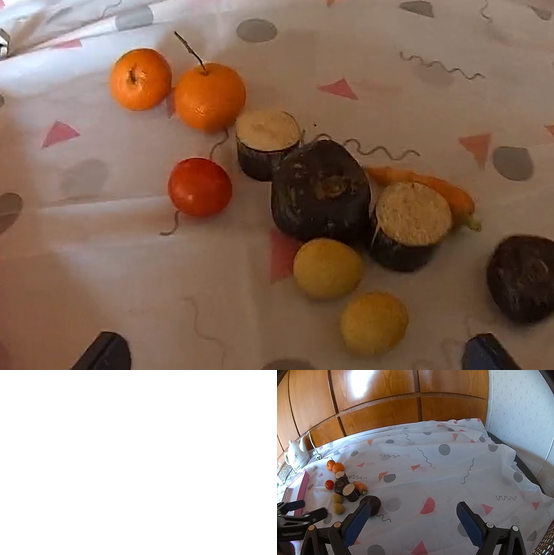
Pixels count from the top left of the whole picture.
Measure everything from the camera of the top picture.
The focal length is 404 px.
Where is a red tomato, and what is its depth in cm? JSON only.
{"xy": [200, 187], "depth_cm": 17.8}
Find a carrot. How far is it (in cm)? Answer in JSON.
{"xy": [430, 182], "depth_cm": 18.8}
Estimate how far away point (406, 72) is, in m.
0.264
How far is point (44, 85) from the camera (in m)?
0.243
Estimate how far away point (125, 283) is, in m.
0.168
